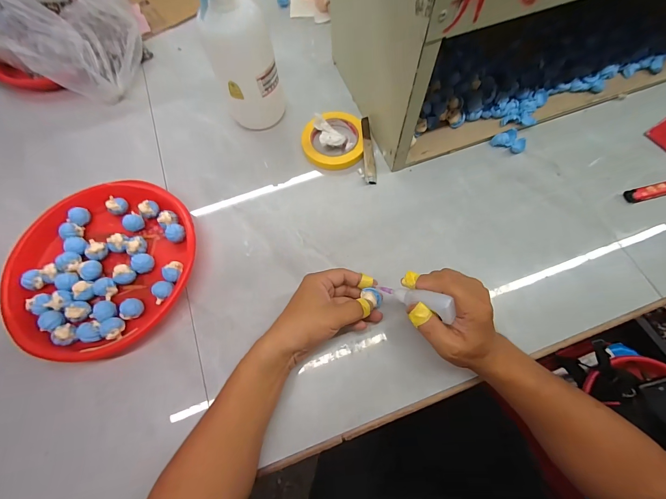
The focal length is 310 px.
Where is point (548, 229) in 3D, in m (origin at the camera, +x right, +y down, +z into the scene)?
(0.320, -0.029, 0.455)

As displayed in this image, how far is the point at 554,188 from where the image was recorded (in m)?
0.47

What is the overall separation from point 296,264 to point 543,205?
1.269ft

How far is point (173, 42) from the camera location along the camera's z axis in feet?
2.05

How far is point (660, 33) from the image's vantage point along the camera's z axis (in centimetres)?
51.4

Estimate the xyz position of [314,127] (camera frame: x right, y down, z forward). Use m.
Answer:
(-0.030, -0.205, 0.513)

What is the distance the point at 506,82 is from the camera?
51.5 centimetres

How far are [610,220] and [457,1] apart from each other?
15.38 inches

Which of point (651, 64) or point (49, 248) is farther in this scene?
point (651, 64)

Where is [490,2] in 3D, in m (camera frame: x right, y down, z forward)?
(0.147, -0.230, 0.286)

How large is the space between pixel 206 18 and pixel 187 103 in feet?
0.70

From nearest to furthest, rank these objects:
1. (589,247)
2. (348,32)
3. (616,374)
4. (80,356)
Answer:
1. (80,356)
2. (589,247)
3. (348,32)
4. (616,374)

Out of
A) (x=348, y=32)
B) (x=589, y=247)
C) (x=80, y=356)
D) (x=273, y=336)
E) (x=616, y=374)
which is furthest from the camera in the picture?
(x=616, y=374)

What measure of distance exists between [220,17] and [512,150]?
0.47 meters

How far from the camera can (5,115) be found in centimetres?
56.4

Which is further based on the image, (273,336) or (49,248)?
(49,248)

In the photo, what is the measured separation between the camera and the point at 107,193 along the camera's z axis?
46.5 cm

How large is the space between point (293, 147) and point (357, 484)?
1.867ft

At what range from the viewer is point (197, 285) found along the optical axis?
1.437 feet

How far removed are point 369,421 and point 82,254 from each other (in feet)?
1.49

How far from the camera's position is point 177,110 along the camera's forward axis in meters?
0.56

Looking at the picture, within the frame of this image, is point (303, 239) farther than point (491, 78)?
No

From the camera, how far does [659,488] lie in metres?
0.29
